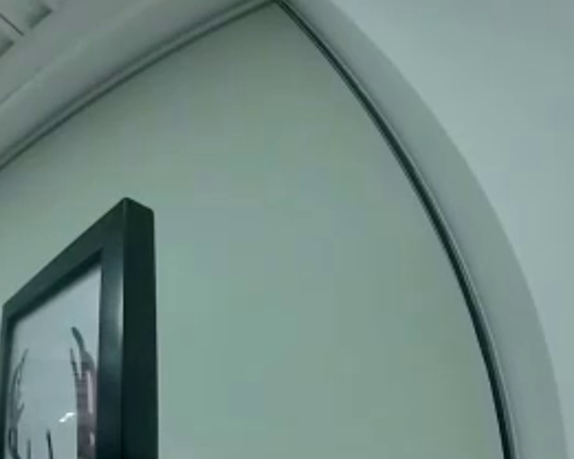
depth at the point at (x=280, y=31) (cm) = 124.3
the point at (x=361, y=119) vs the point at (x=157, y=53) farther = point at (x=157, y=53)
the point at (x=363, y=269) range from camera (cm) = 84.5
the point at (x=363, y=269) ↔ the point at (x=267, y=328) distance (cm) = 26.8
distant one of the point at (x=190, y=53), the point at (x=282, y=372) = point at (x=190, y=53)
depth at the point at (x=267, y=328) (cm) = 80.8
